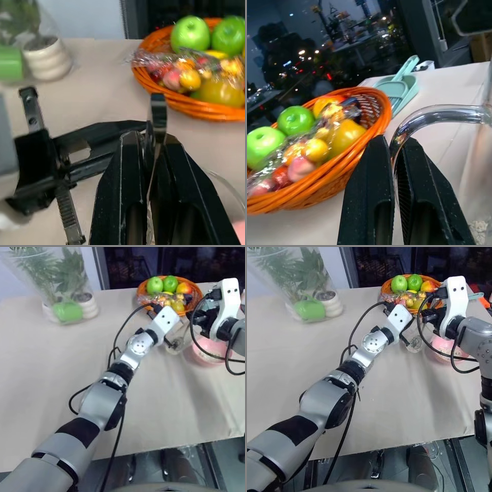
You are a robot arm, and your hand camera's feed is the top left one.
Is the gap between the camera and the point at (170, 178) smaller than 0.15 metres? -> yes
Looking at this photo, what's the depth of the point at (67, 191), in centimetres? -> Close to 13.5 centimetres.
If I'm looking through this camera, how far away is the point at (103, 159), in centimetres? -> About 13.1 centimetres from the camera.
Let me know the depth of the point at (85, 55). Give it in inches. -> Close to 20.3 inches.
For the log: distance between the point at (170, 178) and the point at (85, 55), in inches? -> approx 19.7 inches
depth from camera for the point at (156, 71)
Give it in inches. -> That's 12.6 inches.
